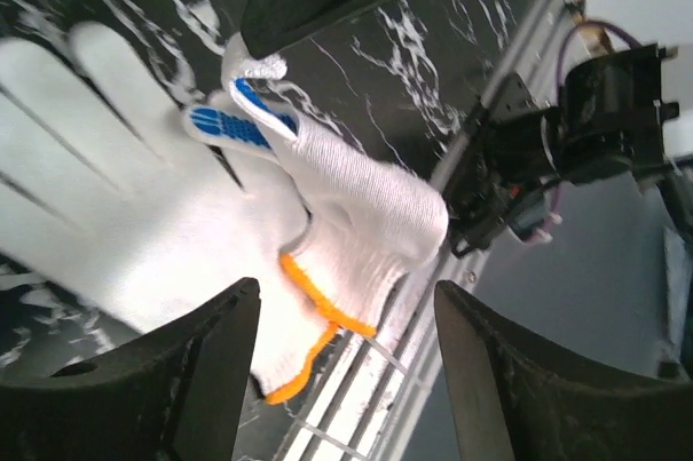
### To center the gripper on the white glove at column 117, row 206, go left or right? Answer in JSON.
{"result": "left"}

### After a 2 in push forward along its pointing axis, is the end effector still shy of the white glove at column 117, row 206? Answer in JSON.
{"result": true}

